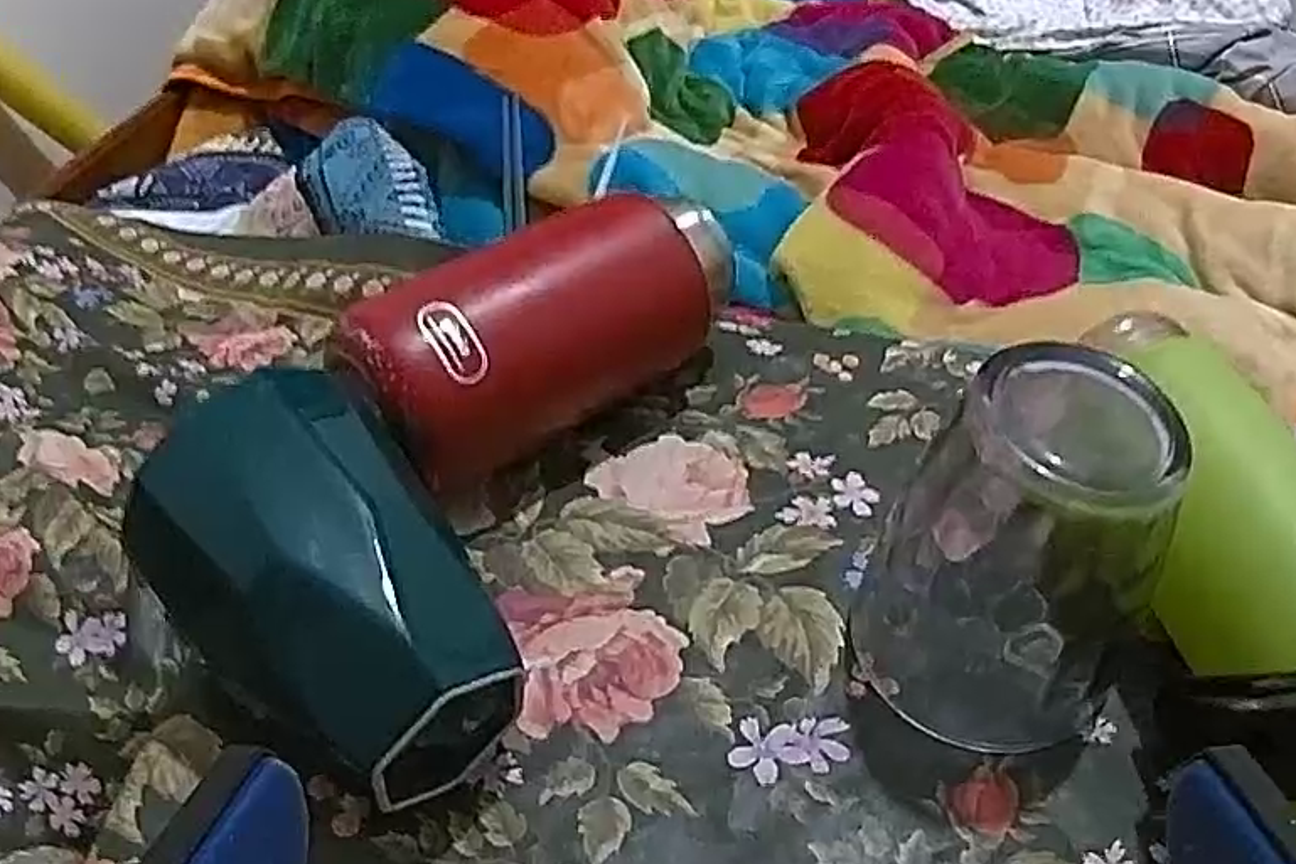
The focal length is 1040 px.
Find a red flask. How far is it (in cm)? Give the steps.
Location: (516, 341)
Edges: (501, 240), (598, 412)
Size in pixels = √((598 - 501)² + (412 - 240)²) = 197 px
Actual size ≈ 5.7 cm
Distance from the camera = focal length × actual size / size in pixels = 1040 × 5.7 / 197 = 30.1 cm
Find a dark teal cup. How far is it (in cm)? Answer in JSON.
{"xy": [331, 576], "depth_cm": 19.9}
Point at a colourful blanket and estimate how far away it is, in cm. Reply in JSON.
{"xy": [735, 54], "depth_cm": 77.6}
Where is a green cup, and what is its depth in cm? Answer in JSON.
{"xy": [1290, 543], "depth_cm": 23.3}
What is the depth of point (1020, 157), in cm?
68.4
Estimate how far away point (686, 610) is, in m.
0.277
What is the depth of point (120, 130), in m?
0.658
